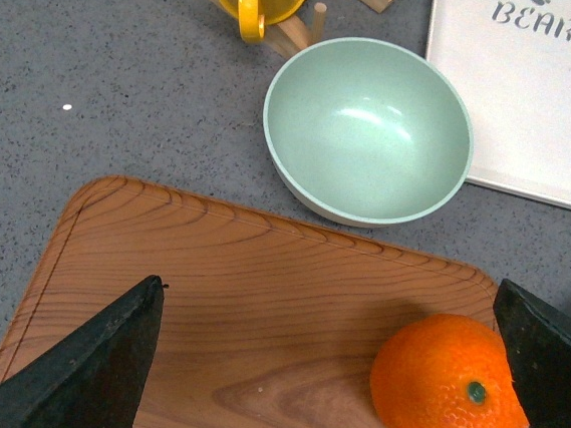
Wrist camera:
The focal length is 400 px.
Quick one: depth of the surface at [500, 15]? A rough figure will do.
The camera is 383mm from the surface at [500, 15].
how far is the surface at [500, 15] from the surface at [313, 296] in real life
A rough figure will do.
Straight line: 334mm.
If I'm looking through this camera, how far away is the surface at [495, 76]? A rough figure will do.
The surface at [495, 76] sits about 351mm away.
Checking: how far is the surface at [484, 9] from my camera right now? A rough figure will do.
Approximately 384mm.
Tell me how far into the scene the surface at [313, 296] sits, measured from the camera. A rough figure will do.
About 254mm.
